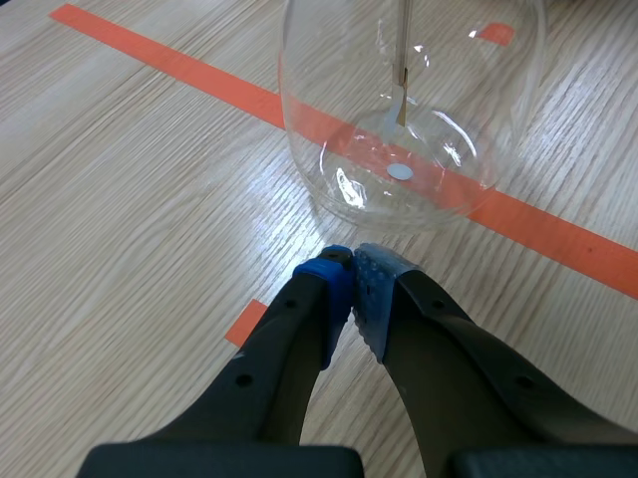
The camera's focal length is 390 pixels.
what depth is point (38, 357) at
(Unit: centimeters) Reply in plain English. The camera is separated from point (38, 357) by 16.8 centimeters.
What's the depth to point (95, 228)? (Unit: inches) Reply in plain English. In camera coordinates, point (95, 228) has a depth of 7.8 inches.
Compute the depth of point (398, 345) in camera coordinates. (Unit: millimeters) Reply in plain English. The distance from the camera to point (398, 345) is 103 millimeters.
